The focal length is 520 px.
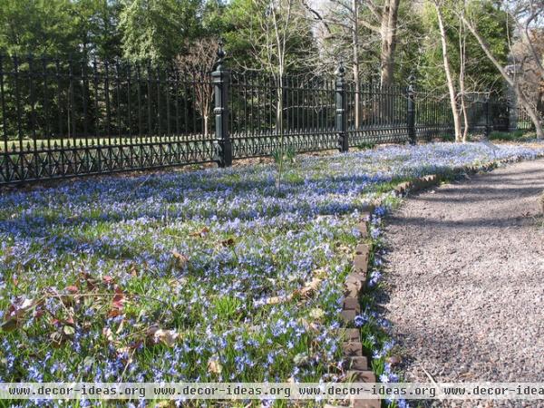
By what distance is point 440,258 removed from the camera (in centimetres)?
407

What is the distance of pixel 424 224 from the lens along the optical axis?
5254mm

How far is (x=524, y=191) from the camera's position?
7.03 m

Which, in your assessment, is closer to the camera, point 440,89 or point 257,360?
point 257,360

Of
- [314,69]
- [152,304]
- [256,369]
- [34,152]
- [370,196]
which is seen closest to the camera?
[256,369]

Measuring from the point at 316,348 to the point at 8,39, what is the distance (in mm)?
37786

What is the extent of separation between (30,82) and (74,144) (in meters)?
1.05

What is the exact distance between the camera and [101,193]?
21.0 ft

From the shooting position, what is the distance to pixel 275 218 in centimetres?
471

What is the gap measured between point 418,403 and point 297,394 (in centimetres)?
50

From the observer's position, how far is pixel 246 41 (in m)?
31.0

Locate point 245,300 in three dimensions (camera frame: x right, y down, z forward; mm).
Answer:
(-145, 525, 2826)

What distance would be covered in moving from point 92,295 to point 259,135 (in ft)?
29.2

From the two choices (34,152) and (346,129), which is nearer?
(34,152)

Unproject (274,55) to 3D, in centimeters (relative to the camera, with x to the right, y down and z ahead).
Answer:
(13, -819, 2872)

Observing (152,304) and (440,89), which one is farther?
(440,89)

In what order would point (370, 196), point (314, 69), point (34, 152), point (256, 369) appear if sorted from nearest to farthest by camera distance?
point (256, 369), point (370, 196), point (34, 152), point (314, 69)

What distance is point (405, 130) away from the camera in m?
17.7

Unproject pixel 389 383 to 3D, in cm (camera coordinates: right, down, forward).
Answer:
(47, 72, 208)

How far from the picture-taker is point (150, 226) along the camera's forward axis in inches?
180

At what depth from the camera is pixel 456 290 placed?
3.36m

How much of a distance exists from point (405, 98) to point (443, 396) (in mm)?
16517

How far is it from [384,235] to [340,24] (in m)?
19.9
